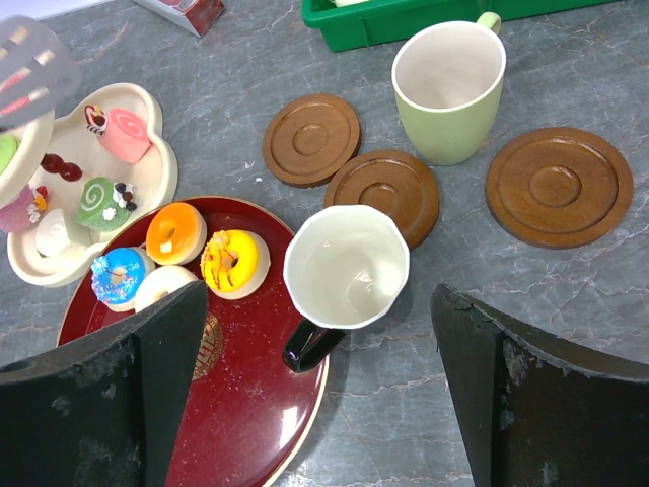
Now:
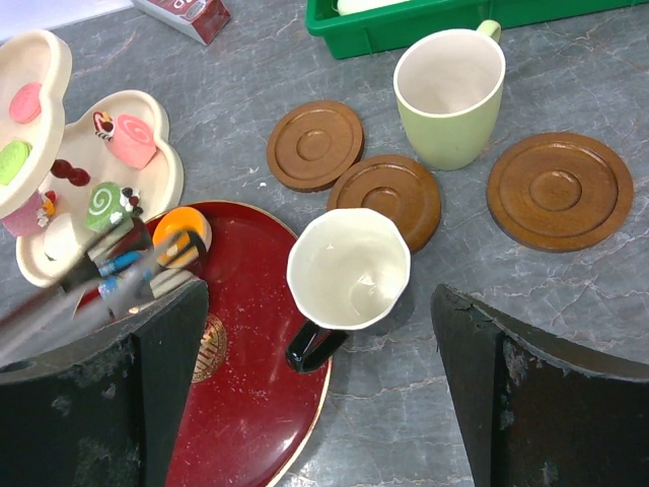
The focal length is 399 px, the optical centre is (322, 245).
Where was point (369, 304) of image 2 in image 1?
[367, 302]
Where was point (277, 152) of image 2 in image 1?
[273, 147]
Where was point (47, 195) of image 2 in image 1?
[38, 190]
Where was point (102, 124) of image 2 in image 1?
[94, 118]
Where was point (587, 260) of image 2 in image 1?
[586, 256]
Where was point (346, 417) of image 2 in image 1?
[343, 415]
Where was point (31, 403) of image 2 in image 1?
on the gripper
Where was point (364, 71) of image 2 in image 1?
[361, 64]
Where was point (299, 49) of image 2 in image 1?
[295, 41]
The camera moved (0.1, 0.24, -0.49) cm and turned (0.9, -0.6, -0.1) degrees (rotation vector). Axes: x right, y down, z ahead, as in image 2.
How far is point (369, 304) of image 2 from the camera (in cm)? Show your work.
Match in image 1: (367, 302)
Lens distortion: small
Corrected for the turn = (367, 302) rotated by (-0.9, 0.6, 0.1) degrees = (371, 309)
Disparity in y = 309 - 304 = 5 px, too small to triangulate
Depth by eye ≈ 34.6 cm
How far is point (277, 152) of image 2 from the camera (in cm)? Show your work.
Match in image 1: (273, 147)
Lens distortion: small
Corrected for the turn = (273, 147) rotated by (-0.9, 0.6, 0.1) degrees = (278, 154)
Disparity in y = 154 - 152 = 2 px, too small to triangulate
Depth by eye ≈ 44.2 cm
